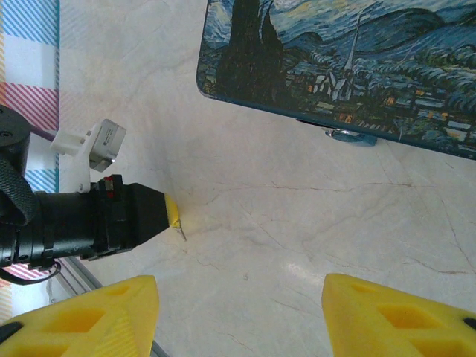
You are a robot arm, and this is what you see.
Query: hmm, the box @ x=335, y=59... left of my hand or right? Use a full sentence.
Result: For alignment with the box @ x=335, y=59, the direction of travel is right.
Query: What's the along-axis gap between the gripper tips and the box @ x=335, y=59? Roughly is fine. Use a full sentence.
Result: The axial distance from the jaws to the box @ x=335, y=59 is 3 inches.
